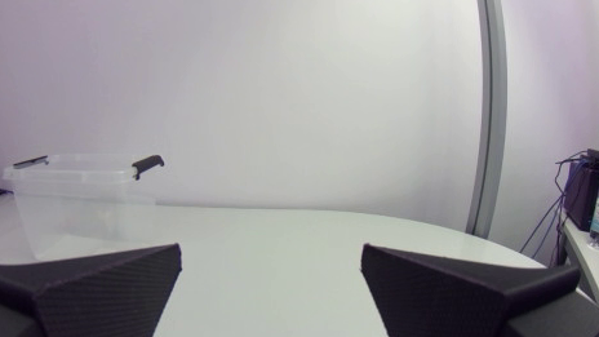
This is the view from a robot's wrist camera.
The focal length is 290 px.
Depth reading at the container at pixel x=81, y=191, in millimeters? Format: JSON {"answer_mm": 341}
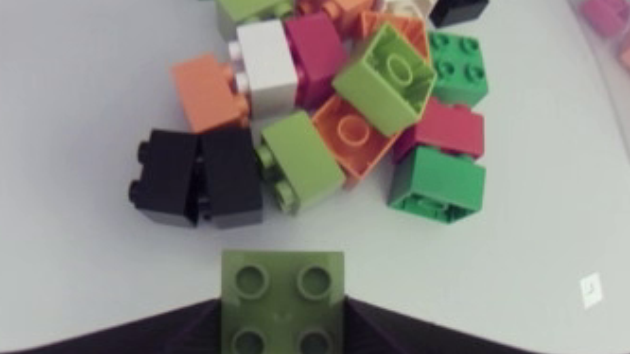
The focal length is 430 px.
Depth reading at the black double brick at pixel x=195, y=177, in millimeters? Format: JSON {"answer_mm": 158}
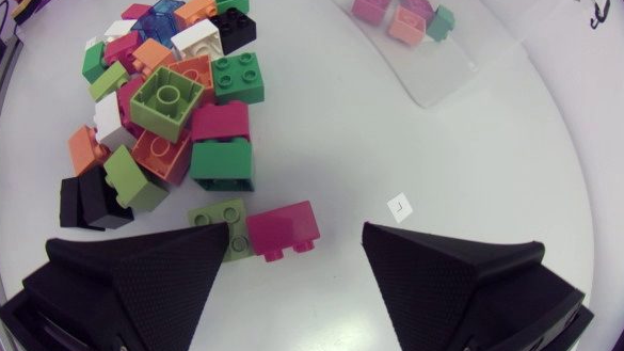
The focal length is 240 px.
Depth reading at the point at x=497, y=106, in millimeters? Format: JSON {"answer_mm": 211}
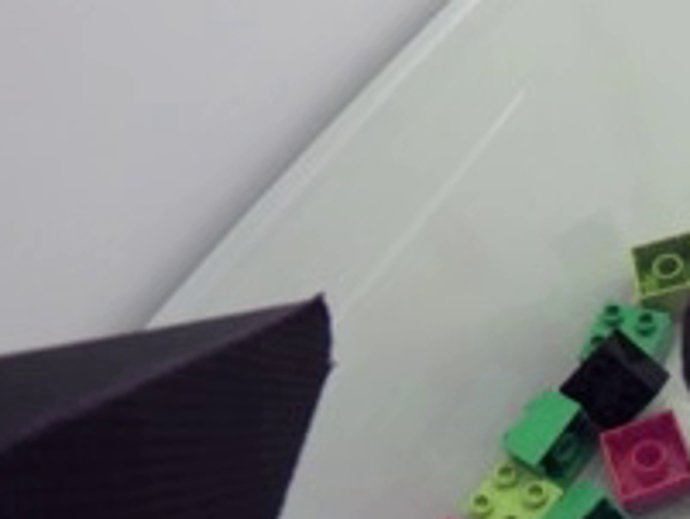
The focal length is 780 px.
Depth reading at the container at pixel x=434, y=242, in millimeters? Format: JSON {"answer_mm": 263}
